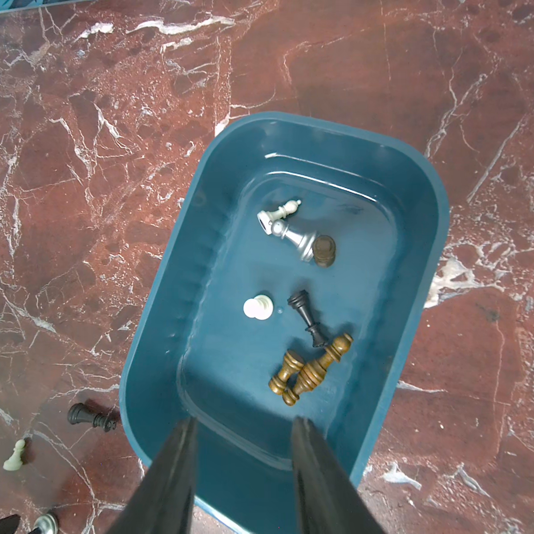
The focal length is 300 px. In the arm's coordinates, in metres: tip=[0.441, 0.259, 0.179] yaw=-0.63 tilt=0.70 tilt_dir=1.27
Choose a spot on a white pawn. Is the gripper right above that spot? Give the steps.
White pawn: at (14, 464)
Spot straight below the gripper: (292, 370)
Gap right in the image ~ -0.285 m
Gap up in the image ~ -0.100 m
Image right, in the arm's axes = (cos(yaw), sin(yaw)) = (cos(-0.63), sin(-0.63)) = (0.808, -0.589)
Image up, in the arm's axes = (-sin(yaw), cos(yaw)) = (0.589, 0.808)
Move = gap right * image right + gap up * image up = -0.285 * (0.808, -0.589) + (-0.100) * (0.589, 0.808) = (-0.289, 0.087) m
New position = tip + move = (0.441, 0.259) + (-0.289, 0.087) = (0.152, 0.346) m
Distance to move = sqrt((-0.289)**2 + 0.087**2) = 0.302 m
Lined up (within 0.02 m)? 0.302 >= 0.02, so no
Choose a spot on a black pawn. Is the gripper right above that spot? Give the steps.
Black pawn: at (298, 301)
Spot straight below the gripper: (292, 370)
Gap right in the image ~ 0.006 m
Gap up in the image ~ 0.048 m
Image right, in the arm's axes = (cos(yaw), sin(yaw)) = (cos(-0.63), sin(-0.63)) = (0.808, -0.589)
Image up, in the arm's axes = (-sin(yaw), cos(yaw)) = (0.589, 0.808)
Move = gap right * image right + gap up * image up = 0.006 * (0.808, -0.589) + 0.048 * (0.589, 0.808) = (0.033, 0.035) m
New position = tip + move = (0.441, 0.259) + (0.033, 0.035) = (0.474, 0.294) m
Distance to move = sqrt(0.033**2 + 0.035**2) = 0.048 m
Lined up (within 0.02 m)? 0.048 >= 0.02, so no
